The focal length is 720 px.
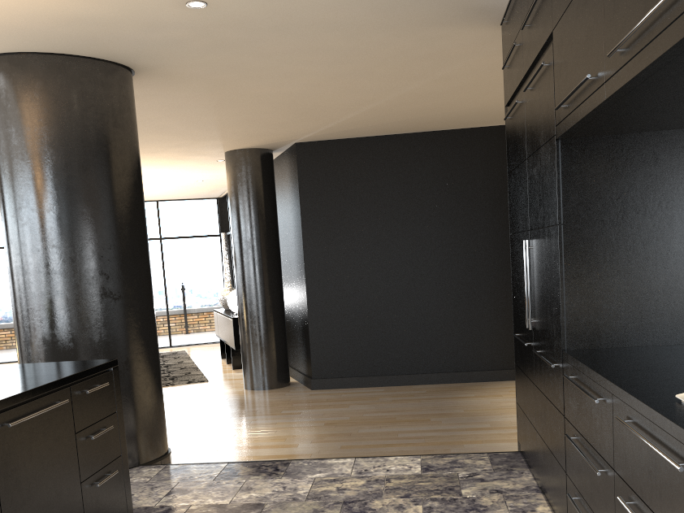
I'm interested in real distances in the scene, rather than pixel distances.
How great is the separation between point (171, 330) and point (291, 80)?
29.5 feet

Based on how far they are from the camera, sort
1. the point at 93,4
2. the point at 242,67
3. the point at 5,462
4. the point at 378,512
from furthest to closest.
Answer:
the point at 242,67, the point at 93,4, the point at 378,512, the point at 5,462

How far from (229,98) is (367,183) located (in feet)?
8.21

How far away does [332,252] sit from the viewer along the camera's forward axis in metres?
7.96

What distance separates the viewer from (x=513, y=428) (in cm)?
568

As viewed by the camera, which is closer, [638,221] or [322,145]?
[638,221]

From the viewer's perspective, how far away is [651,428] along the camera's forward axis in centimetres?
176

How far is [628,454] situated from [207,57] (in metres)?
3.57

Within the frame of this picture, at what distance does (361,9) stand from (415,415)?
3676 millimetres

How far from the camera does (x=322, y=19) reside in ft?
13.3

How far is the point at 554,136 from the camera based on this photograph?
2.85 meters

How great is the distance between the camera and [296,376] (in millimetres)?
8704

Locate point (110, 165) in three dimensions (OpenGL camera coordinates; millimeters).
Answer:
(-1419, 550, -4479)

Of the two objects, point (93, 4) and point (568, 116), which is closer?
point (568, 116)

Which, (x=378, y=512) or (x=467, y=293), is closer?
(x=378, y=512)

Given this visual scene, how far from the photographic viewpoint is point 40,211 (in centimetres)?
425

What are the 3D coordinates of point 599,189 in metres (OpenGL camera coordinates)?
(0.99, 0.25, -2.80)

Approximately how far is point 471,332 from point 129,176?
444 cm

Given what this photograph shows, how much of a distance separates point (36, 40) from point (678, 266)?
11.3ft

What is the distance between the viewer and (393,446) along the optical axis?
17.5 ft

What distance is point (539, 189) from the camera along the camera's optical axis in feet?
10.5

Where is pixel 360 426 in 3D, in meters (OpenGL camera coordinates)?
(0.16, -1.46, -6.08)

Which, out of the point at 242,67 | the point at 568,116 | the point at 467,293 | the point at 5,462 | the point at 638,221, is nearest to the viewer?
the point at 5,462
